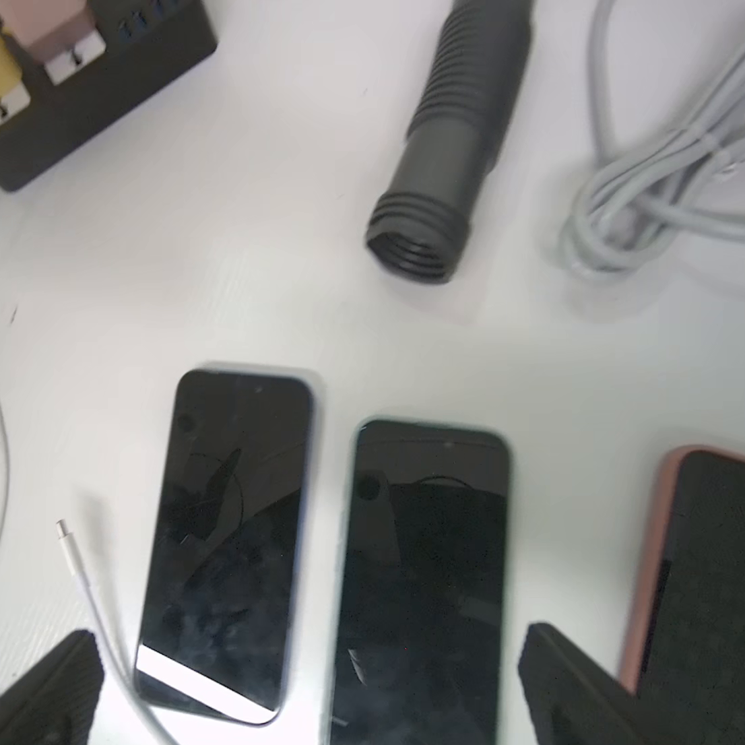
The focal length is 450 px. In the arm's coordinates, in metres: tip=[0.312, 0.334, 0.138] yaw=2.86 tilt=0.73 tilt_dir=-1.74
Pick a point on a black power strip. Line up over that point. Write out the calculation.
Black power strip: pixel (158, 35)
Where the gripper would land: (336, 585)
Offset right in the image ≈ -0.101 m
Offset up in the image ≈ 0.286 m
Image right, in the arm's axes = (cos(yaw), sin(yaw)) = (cos(2.86), sin(2.86)) = (-0.961, 0.278)
Image up, in the arm's axes = (-sin(yaw), cos(yaw)) = (-0.278, -0.961)
Move = offset right · image right + offset up · image up = -0.101 · (-0.961, 0.278) + 0.286 · (-0.278, -0.961) = (0.018, -0.303) m
New position = tip + move = (0.312, 0.334) + (0.018, -0.303) = (0.330, 0.031) m
Distance to move = √(0.018² + (-0.303)²) = 0.304 m
Lined up already (within 0.02 m)? 0.304 ≥ 0.02, so no
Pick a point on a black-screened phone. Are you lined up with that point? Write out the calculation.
Black-screened phone: pixel (216, 610)
Where the gripper would land: (336, 585)
Offset right in the image ≈ -0.057 m
Offset up in the image ≈ -0.011 m
Image right, in the arm's axes = (cos(yaw), sin(yaw)) = (cos(2.86), sin(2.86)) = (-0.961, 0.278)
Image up, in the arm's axes = (-sin(yaw), cos(yaw)) = (-0.278, -0.961)
Move = offset right · image right + offset up · image up = -0.057 · (-0.961, 0.278) + (-0.011) · (-0.278, -0.961) = (0.058, -0.005) m
New position = tip + move = (0.312, 0.334) + (0.058, -0.005) = (0.370, 0.329) m
Distance to move = √(0.058² + (-0.005)²) = 0.058 m
Lined up (within 0.02 m)? 0.058 ≥ 0.02, so no
